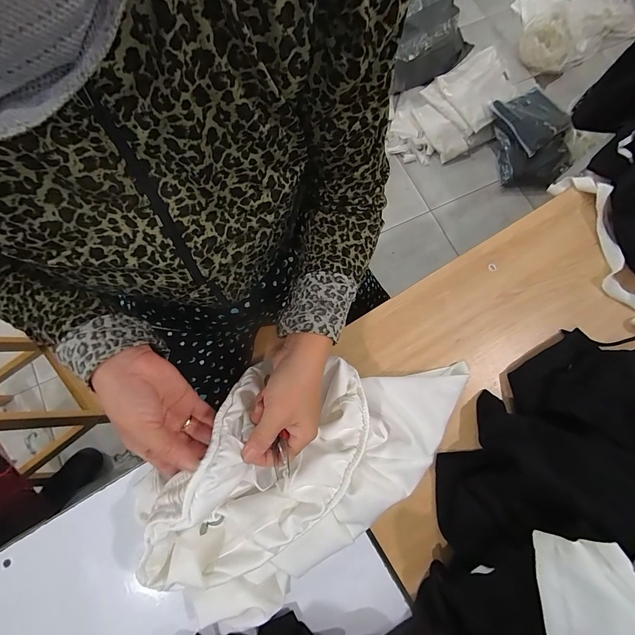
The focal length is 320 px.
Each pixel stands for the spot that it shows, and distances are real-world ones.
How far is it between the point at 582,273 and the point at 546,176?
44.18 inches

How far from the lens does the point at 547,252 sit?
18.95 inches

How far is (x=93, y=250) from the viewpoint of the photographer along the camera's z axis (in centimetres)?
25.1

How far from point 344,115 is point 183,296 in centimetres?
24.4

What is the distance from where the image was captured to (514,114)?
1253 mm

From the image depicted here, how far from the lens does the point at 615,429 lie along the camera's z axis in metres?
0.37

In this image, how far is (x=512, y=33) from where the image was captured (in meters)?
1.43

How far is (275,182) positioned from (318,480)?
0.28 m

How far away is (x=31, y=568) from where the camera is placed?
1.192ft

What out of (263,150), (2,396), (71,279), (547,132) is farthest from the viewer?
(547,132)

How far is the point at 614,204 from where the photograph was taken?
0.48m

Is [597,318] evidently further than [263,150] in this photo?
Yes

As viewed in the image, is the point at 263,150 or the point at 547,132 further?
the point at 547,132

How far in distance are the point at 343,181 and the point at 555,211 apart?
400mm

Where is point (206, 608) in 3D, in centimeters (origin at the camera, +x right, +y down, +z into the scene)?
(-11.5, 30.2, 33.3)

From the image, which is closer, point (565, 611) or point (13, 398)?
point (565, 611)

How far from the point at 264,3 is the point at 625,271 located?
0.57m

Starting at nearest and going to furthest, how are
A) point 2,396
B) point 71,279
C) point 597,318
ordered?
point 71,279
point 597,318
point 2,396

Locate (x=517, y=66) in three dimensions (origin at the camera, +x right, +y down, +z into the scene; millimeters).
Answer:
(860, -1081, 1389)

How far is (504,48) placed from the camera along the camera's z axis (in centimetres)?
144.9

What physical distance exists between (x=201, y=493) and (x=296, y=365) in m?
0.14

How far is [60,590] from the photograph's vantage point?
1.181 ft

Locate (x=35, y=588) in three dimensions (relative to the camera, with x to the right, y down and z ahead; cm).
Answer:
(-31.4, 30.1, 35.9)
